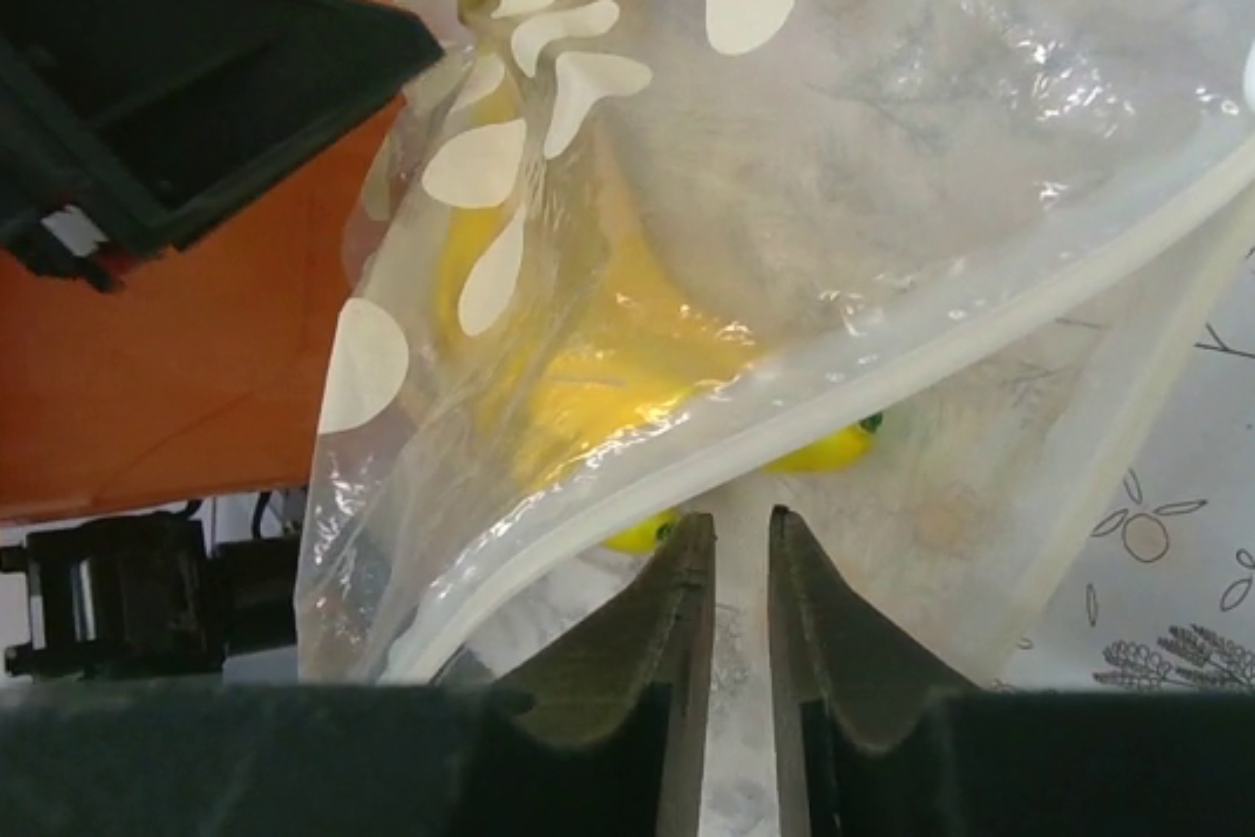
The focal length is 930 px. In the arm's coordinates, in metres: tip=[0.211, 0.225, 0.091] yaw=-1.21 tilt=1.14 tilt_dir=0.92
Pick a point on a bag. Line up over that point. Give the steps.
Bag: at (838, 165)
Going straight down, the gripper lands at: (1015, 505)
Gap right in the image ≈ -0.048 m
Gap up in the image ≈ 0.082 m
Image right, in the arm's axes = (cos(yaw), sin(yaw)) = (cos(-1.21), sin(-1.21)) = (0.353, -0.936)
Image up, in the arm's axes = (-sin(yaw), cos(yaw)) = (0.936, 0.353)
Move = gap right × image right + gap up × image up = -0.048 × (0.353, -0.936) + 0.082 × (0.936, 0.353) = (0.060, 0.074) m
New position = tip + move = (0.211, 0.225) + (0.060, 0.074) = (0.271, 0.299) m
Distance to move = √(0.060² + 0.074²) = 0.095 m
Lined up to begin with (within 0.02 m)? 0.095 ≥ 0.02, so no
